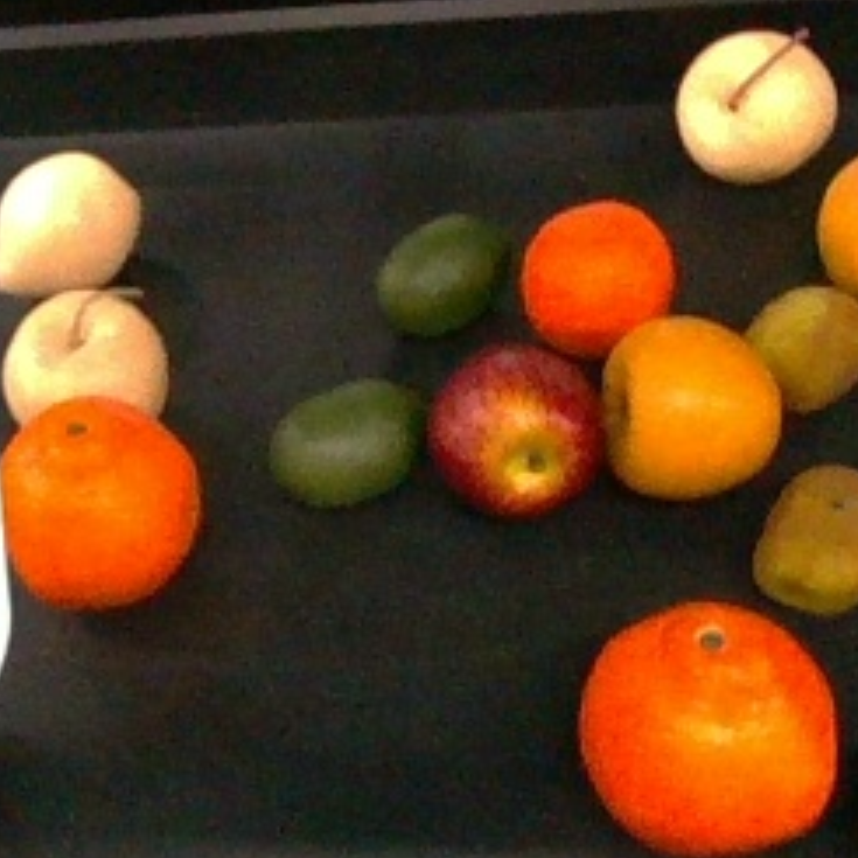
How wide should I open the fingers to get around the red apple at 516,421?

7.7 cm.

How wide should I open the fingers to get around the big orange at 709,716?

9.2 cm.

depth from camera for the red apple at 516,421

61.7 cm.

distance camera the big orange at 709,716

49.4 cm.

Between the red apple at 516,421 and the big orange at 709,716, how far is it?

16.9 cm.

